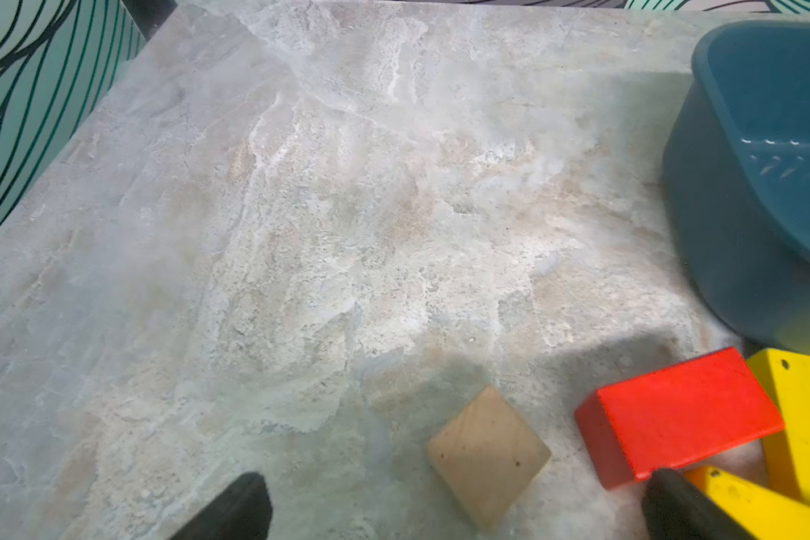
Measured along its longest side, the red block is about 2.4 in.
